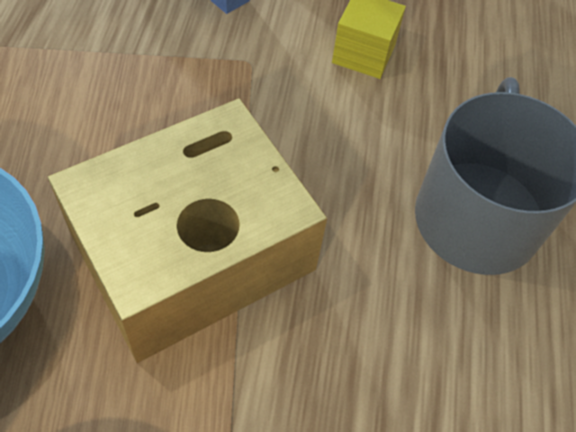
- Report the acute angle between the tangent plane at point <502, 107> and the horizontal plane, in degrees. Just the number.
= 90
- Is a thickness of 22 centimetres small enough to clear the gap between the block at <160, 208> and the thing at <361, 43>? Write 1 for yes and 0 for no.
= 0
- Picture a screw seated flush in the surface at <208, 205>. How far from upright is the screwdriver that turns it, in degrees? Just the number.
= 90
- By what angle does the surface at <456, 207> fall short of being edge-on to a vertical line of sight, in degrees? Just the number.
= 1
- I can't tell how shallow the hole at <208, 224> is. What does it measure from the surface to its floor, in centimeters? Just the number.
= 6
